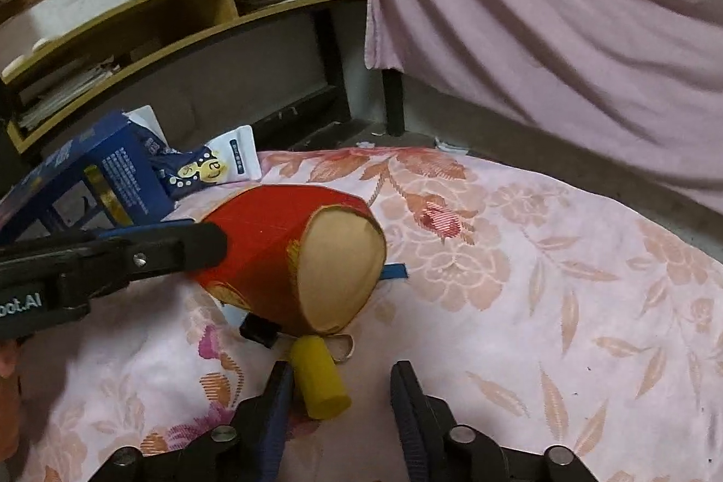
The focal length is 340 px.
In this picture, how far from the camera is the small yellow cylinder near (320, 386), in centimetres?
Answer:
~10.6cm
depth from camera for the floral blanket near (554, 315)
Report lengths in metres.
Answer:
~0.131m
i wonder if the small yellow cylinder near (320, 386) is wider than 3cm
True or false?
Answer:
False
